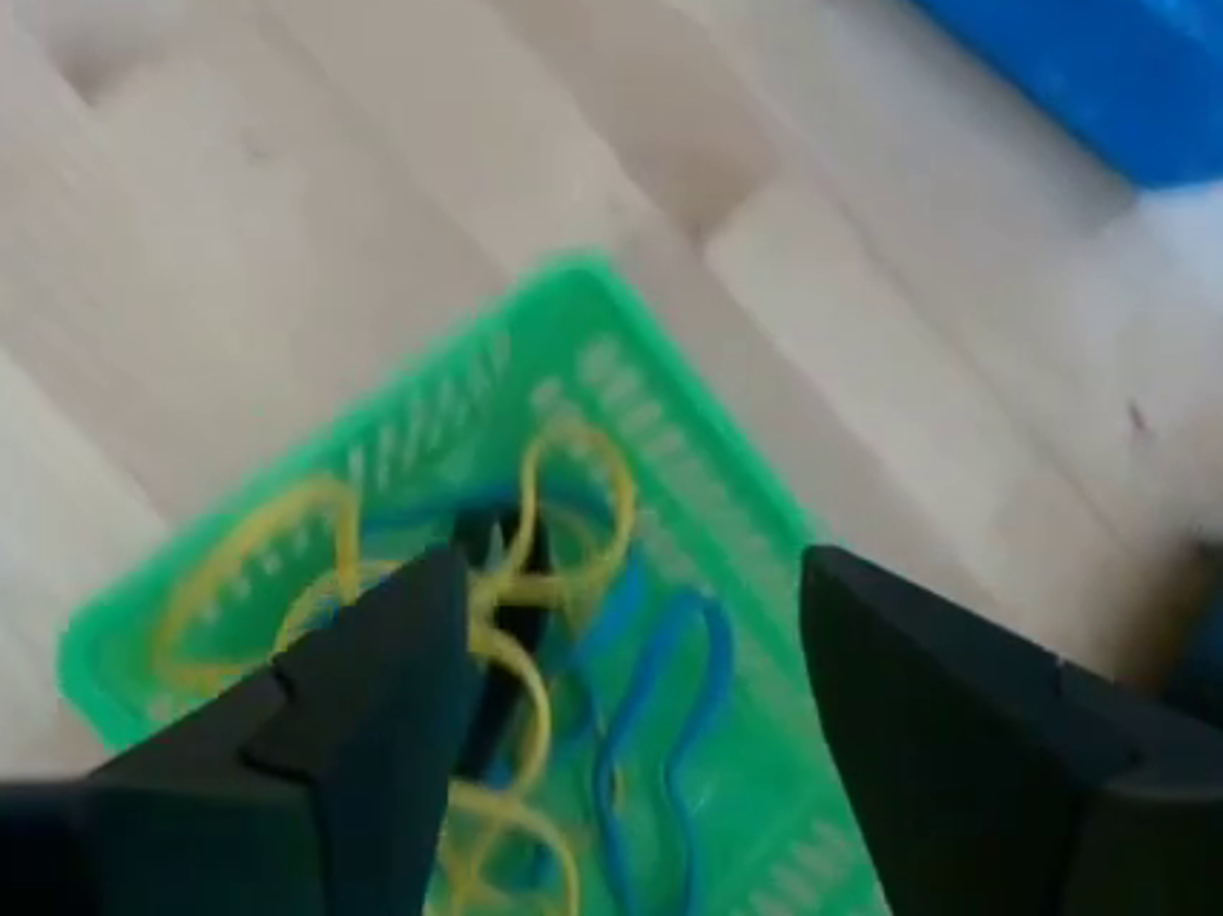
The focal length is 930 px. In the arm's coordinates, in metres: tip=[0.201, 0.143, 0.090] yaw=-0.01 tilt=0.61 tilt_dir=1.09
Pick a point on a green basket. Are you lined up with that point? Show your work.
Green basket: pixel (503, 463)
Spot straight below the gripper: (503, 590)
Error right in the image ≈ 0.004 m
Error up in the image ≈ 0.027 m
Image right, in the arm's axes = (cos(yaw), sin(yaw)) = (cos(-0.01), sin(-0.01)) = (1.000, -0.010)
Image up, in the arm's axes = (-sin(yaw), cos(yaw)) = (0.010, 1.000)
Move = error right × image right + error up × image up = 0.004 × (1.000, -0.010) + 0.027 × (0.010, 1.000) = (0.004, 0.027) m
New position = tip + move = (0.201, 0.143) + (0.004, 0.027) = (0.205, 0.170) m
Distance to move = √(0.004² + 0.027²) = 0.027 m
Lined up (within 0.02 m)? 0.027 ≥ 0.02, so no
